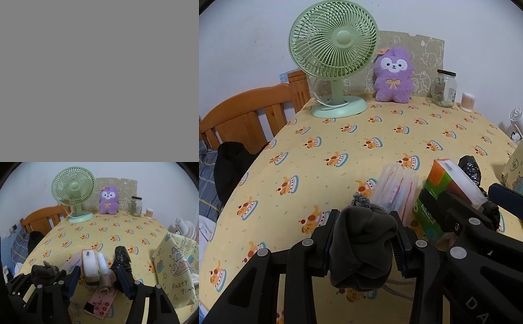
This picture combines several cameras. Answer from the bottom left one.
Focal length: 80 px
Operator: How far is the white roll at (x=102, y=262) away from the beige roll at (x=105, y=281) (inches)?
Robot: 1.6 inches
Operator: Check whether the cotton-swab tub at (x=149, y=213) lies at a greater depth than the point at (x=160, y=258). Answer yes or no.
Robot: yes
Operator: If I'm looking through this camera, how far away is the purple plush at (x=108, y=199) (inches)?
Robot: 16.3 inches
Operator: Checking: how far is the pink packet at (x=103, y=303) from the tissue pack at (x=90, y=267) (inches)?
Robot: 3.0 inches
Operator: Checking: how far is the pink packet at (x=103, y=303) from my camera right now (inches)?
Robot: 4.5 inches
